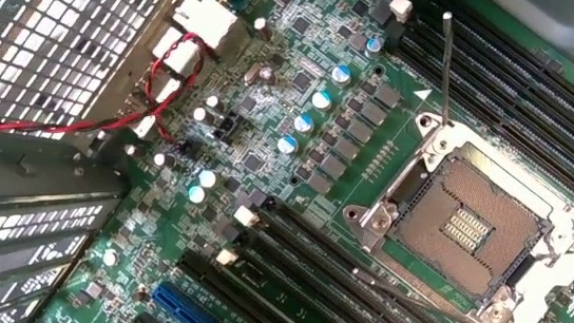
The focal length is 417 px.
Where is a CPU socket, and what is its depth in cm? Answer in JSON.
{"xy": [470, 225], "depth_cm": 20.0}
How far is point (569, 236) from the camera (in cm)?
19.2
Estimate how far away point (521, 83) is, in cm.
19.1
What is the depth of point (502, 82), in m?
0.195
